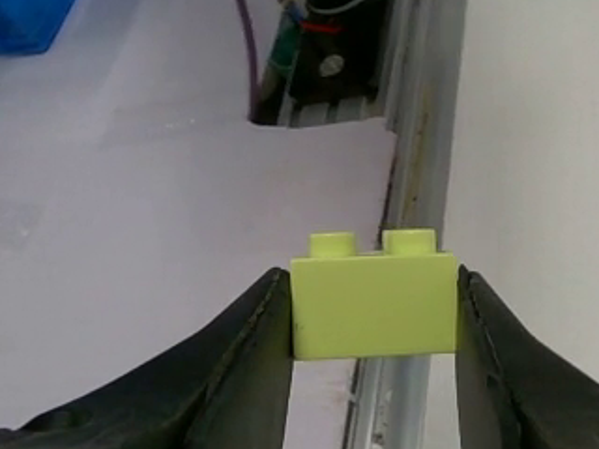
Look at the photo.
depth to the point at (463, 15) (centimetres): 51.1
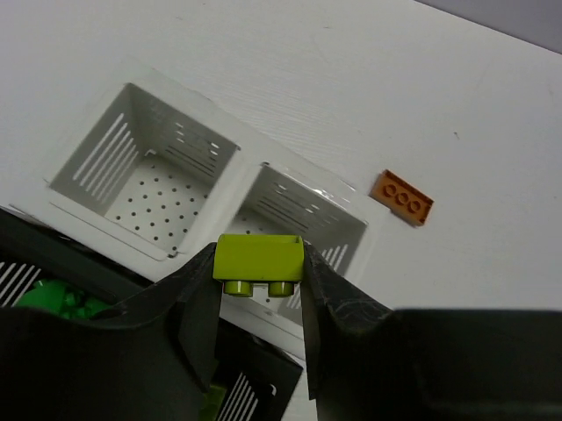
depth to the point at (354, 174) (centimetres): 36.6
